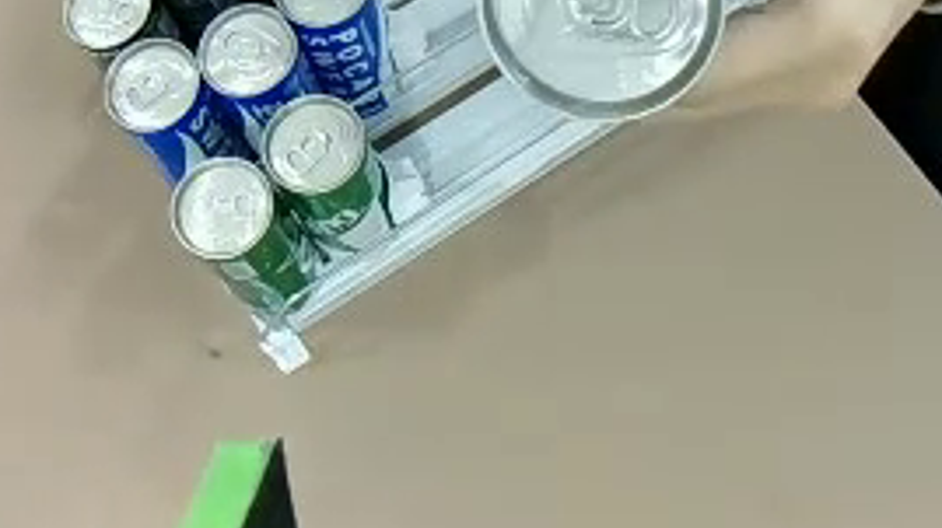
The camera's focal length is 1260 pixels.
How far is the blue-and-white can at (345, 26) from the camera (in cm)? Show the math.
Physical size ≈ 4.6 cm
Edges: (302, 48), (380, 9)
Size in pixels = √((380 - 302)² + (48 - 9)²) = 87 px
Depth = focal length · physical size / size in pixels = 1260 · 4.6 / 87 = 66.6 cm
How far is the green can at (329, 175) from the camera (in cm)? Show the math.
Physical size ≈ 4.8 cm
Edges: (286, 195), (375, 154)
Size in pixels = √((375 - 286)² + (195 - 154)²) = 98 px
Depth = focal length · physical size / size in pixels = 1260 · 4.8 / 98 = 61.7 cm
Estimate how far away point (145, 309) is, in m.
0.71
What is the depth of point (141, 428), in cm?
68.9
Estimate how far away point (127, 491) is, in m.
0.68
